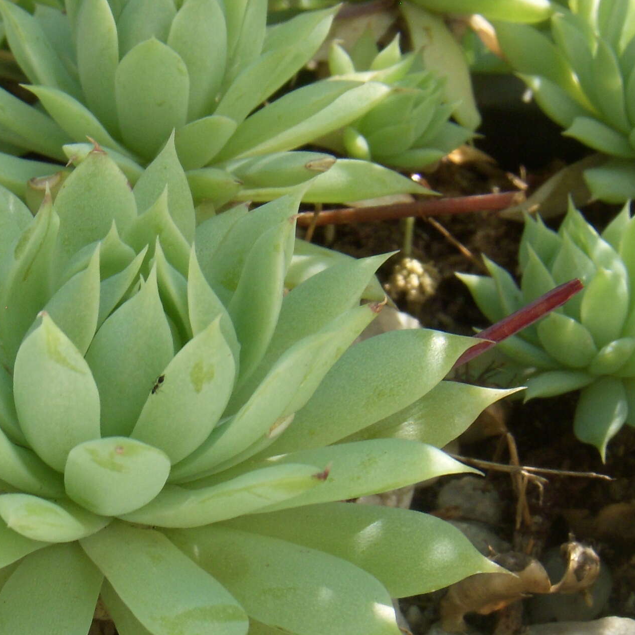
The dried brown stem at [412, 209] and the red stem at [521, 319] sit about 4.8 cm from each other.
For the red stem at [521, 319], the width is 0.3 cm.
In this photo, of the thick succulent leaf at [379, 542] and the dried brown stem at [412, 209], the one closer to the camera is the thick succulent leaf.
The picture puts the rosette of pointed leaves at [140, 453] at a depth of 21.8 cm.
The actual distance between the thick succulent leaf at [379, 542] and the rosette of pointed leaves at [140, 453] is close to 4.6 cm.
